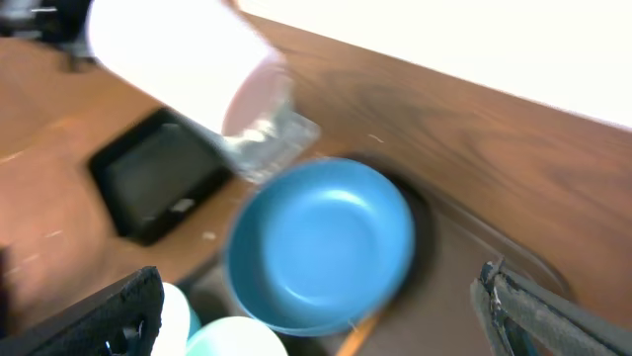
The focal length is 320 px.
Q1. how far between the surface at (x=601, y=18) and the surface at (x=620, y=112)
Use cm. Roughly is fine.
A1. 11

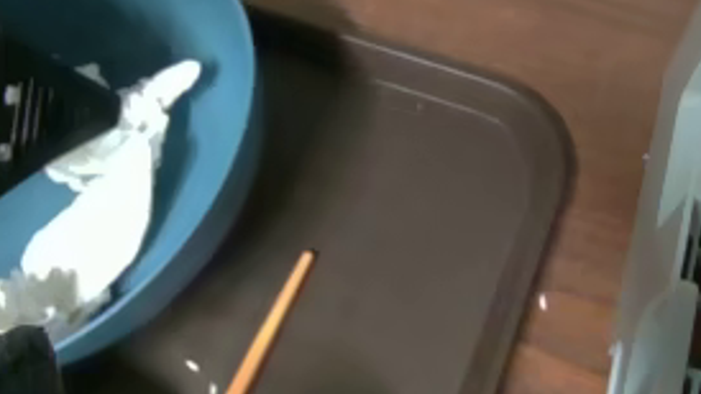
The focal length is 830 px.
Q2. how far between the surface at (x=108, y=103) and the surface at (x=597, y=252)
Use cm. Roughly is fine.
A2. 22

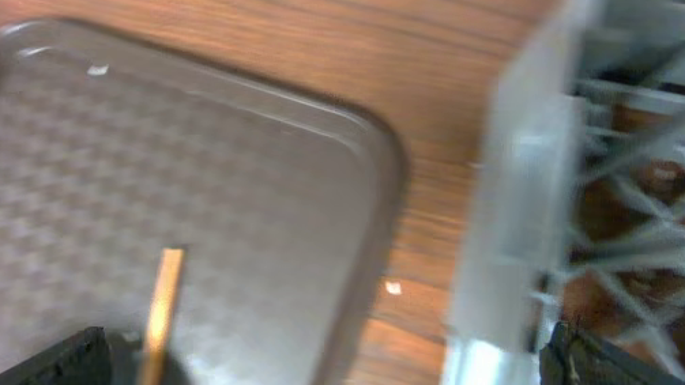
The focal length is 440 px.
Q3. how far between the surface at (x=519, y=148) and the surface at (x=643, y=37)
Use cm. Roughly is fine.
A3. 8

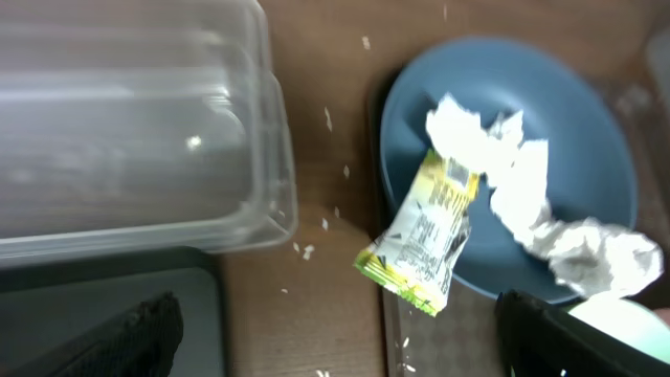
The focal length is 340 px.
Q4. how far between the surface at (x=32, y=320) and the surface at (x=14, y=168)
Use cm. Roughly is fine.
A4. 10

